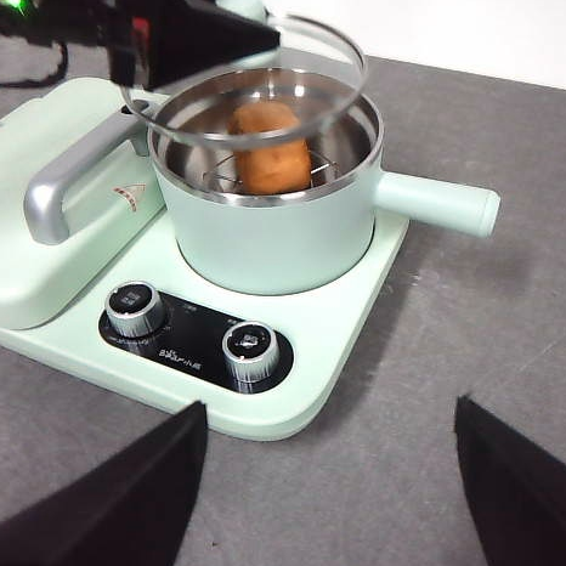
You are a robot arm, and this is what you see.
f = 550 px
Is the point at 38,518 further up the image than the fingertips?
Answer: No.
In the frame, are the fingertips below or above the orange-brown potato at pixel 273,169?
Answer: In the frame, the fingertips are below the orange-brown potato at pixel 273,169.
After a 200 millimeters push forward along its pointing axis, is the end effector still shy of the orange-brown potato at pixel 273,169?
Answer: yes
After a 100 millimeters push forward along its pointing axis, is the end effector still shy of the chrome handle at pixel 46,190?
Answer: yes
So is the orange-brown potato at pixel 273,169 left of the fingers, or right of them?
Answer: I'd say left.
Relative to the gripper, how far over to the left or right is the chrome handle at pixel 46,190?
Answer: Just about 181 millimeters left.
